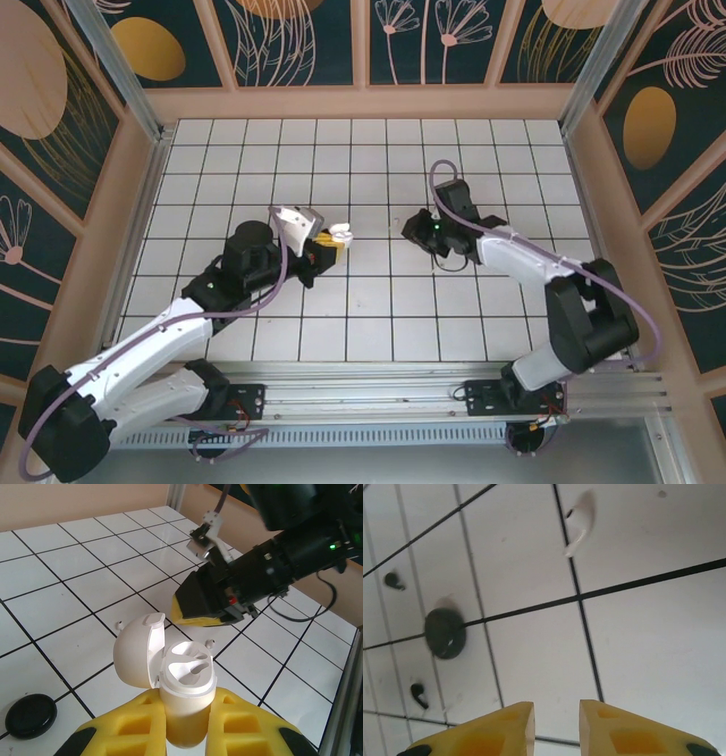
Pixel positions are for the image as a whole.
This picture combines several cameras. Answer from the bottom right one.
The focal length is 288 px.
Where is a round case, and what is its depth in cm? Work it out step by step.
Position in the image: (446, 633)
Opposite edges: (445, 607), (445, 659)
Apparent size = 659 - 607 = 52 px
Real size ≈ 4.8 cm
Distance = focal length * real size / apparent size = 288 * 4.8 / 52 = 26.6 cm
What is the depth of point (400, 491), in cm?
30.7
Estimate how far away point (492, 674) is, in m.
0.249
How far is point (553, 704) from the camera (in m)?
0.209
